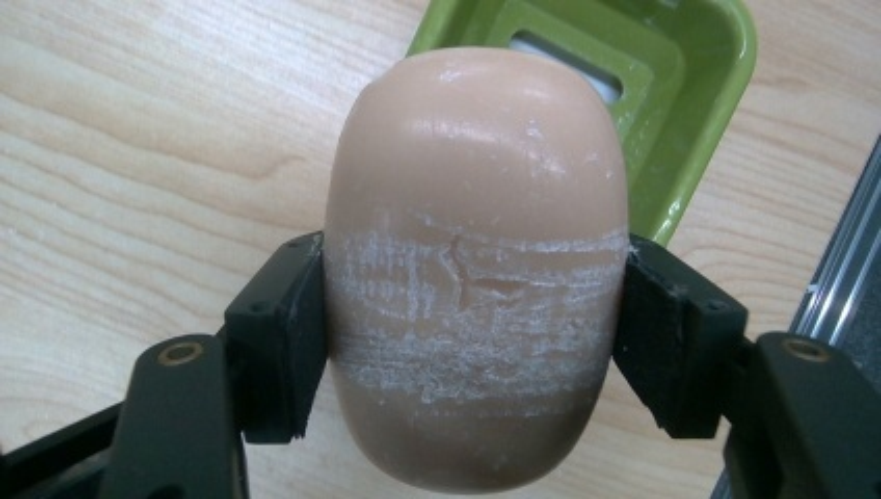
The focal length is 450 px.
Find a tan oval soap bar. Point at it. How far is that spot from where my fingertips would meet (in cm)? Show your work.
Where the fingertips would meet: pixel (475, 275), depth ≈ 11.2 cm
Tan oval soap bar: pixel (474, 227), depth ≈ 6.8 cm
Forward = object depth - fingertip depth = 6.8 - 11.2 = -4.4 cm
Right of the fingertips ≈ -0.4 cm
Down from the fingertips ≈ -1.0 cm
Total distance = √(forward² + right² + down²) = √((-4.4)² + (-0.4)² + (-1.0)²) = 4.5 cm
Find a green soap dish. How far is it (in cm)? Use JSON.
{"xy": [661, 53], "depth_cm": 14.7}
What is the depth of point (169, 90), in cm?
15.4
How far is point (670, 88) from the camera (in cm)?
14.9
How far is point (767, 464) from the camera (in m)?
0.062
